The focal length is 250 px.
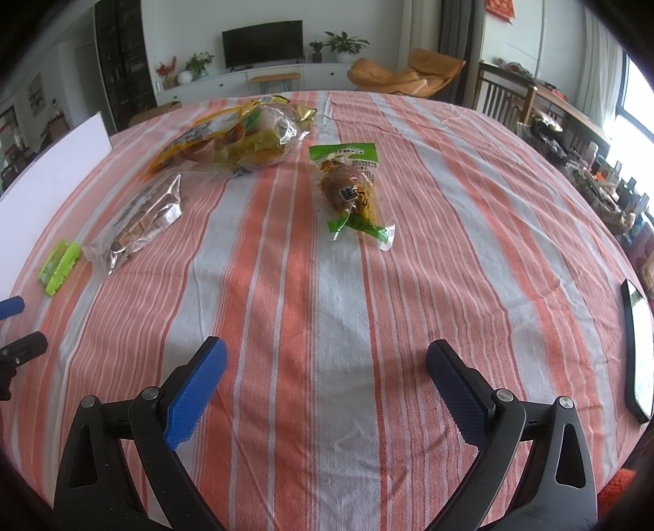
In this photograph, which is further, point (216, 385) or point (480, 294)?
point (480, 294)

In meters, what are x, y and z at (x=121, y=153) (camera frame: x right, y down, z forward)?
(-0.381, -0.220, 0.322)

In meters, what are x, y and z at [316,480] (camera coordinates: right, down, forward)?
(-0.003, 0.085, 0.076)

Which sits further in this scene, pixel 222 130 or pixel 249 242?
pixel 222 130

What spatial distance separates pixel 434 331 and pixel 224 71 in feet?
10.479

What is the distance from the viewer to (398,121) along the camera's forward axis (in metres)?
0.321

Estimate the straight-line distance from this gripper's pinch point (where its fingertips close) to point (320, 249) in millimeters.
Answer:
56

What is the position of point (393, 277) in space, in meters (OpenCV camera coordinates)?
(0.040, 0.004, 0.140)

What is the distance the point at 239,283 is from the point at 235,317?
22 mm

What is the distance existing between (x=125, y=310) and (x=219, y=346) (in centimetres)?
8.6

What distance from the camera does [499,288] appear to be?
0.133 m

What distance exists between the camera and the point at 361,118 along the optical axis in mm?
322

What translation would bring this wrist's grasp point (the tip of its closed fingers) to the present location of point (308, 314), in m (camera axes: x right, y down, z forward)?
(-0.009, -0.014, -0.002)

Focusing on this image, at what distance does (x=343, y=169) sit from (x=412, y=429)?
170mm

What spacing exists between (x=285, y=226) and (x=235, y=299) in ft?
0.207

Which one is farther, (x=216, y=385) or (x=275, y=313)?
(x=275, y=313)

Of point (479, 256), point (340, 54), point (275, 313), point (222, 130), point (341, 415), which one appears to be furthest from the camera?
point (340, 54)

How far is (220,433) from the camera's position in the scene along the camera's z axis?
0.087 meters

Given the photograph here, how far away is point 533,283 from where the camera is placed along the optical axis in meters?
0.134

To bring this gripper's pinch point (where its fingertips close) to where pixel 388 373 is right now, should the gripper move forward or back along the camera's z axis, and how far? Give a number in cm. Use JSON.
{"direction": "back", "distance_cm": 2.3}

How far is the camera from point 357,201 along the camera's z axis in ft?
0.509

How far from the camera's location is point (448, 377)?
8.3cm

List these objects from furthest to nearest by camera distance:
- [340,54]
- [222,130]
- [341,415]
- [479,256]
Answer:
[340,54] > [222,130] > [479,256] > [341,415]

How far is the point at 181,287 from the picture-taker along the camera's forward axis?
138mm

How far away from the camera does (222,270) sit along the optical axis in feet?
0.479

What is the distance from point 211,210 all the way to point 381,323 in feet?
0.506

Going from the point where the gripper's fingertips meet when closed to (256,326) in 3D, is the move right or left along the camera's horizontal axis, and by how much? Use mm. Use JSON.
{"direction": "left", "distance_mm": 35}
